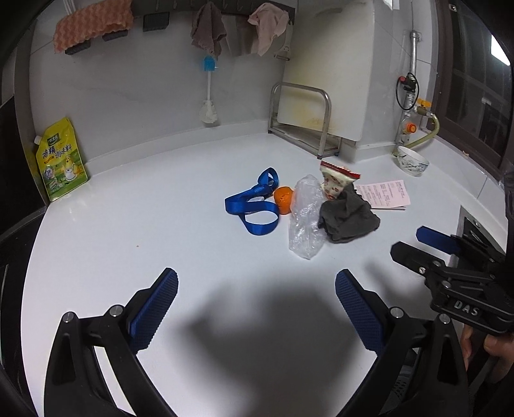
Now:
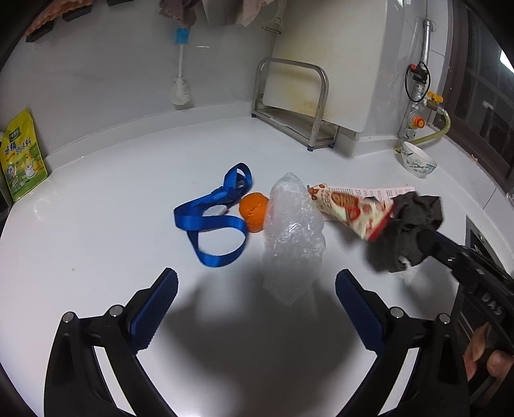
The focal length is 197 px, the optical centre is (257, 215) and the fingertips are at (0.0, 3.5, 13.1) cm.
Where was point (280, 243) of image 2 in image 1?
[301, 216]
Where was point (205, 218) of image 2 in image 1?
[250, 203]
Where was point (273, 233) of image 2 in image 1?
[297, 211]
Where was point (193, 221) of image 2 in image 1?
[242, 205]
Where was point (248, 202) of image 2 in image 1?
[279, 192]
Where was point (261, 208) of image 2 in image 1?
[289, 195]
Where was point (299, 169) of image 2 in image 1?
[312, 173]
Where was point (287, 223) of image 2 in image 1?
[306, 204]
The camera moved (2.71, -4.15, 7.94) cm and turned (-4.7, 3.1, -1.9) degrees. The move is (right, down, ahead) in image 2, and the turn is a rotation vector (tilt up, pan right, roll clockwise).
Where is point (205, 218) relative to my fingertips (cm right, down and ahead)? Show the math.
Match in image 1: (250, 203)
Lens distortion: small
With the camera's turn undone = (250, 203) rotated by (4.7, -3.1, 1.9) degrees = (240, 186)
Shift in x = 240 - 205 = 35 px
Pixels from centre = 240 - 257 = -17 px
Depth = (focal length × move right - pixels from centre × move ahead) / shift = (197 × 2.71 - (-17) × 7.94) / 35 = (533.87 - (-134.98)) / 35 = 668.85 / 35 = 19.1 cm
Right of the camera = (x - centre x) × depth / focal length = (205 - 257) × 19.1 / 197 = -5.0 cm
Down from the camera = (y - centre y) × depth / focal length = (218 - 215) × 19.1 / 197 = 0.3 cm
Offset = (right, down, depth) - fingertips = (-5.0, 0.3, 19.1) - (0.0, 3.5, 13.1) = (-5.0, -3.2, 6.0) cm
Between the fingers? no
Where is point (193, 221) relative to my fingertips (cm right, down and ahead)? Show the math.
Match in image 1: (242, 205)
Lens distortion: small
With the camera's turn undone = (242, 205) rotated by (4.7, -3.1, 1.9) degrees = (232, 188)
Shift in x = 232 - 193 = 39 px
Pixels from centre = 232 - 257 = -25 px
Depth = (focal length × move right - pixels from centre × move ahead) / shift = (197 × 2.71 - (-25) × 7.94) / 39 = (533.87 - (-198.5)) / 39 = 732.37 / 39 = 18.8 cm
Right of the camera ≈ -6.3 cm
Down from the camera ≈ 0.6 cm
Offset = (right, down, depth) - fingertips = (-6.3, 0.6, 18.8) - (0.0, 3.5, 13.1) = (-6.3, -2.9, 5.7) cm
Between the fingers? no
